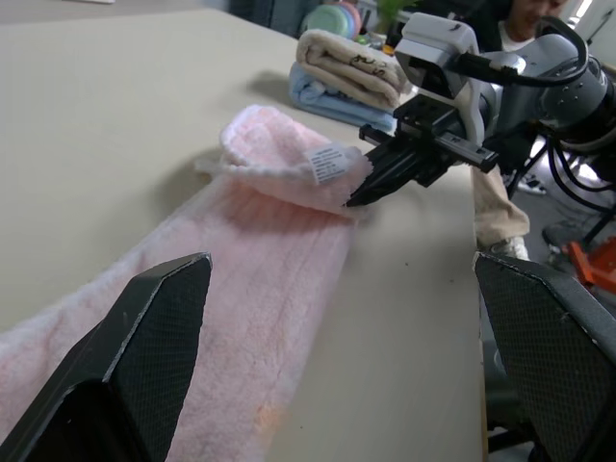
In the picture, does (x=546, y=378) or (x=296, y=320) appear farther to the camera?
(x=296, y=320)

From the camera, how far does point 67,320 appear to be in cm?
17.8

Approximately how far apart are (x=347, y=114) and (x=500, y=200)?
2.083ft

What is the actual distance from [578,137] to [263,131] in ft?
0.92

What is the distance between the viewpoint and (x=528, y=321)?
77 mm

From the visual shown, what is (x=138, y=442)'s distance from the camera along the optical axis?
63 mm

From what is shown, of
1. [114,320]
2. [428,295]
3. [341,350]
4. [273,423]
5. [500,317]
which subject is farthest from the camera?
[428,295]

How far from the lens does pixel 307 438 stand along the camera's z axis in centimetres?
16.7

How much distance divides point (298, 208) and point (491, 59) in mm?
179

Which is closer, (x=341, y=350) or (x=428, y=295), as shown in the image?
(x=341, y=350)

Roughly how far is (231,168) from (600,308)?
0.23m

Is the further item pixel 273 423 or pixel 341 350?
pixel 341 350

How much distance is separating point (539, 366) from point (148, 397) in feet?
0.24

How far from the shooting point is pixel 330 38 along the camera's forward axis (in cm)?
46.0

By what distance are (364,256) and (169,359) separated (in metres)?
0.22

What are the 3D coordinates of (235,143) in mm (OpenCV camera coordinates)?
(-52, -64, 275)

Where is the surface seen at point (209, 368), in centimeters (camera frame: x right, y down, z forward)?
(-4.6, 6.4, 17.8)

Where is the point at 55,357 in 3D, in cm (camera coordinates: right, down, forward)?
(-10.9, 5.4, 16.2)

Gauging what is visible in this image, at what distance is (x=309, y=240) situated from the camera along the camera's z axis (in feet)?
0.90

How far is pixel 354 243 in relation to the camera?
28.9cm

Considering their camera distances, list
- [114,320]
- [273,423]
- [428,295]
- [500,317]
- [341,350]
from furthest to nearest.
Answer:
[428,295] > [341,350] > [273,423] > [500,317] > [114,320]

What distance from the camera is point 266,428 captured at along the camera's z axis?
16.5 cm

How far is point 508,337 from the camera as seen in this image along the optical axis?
0.09 meters
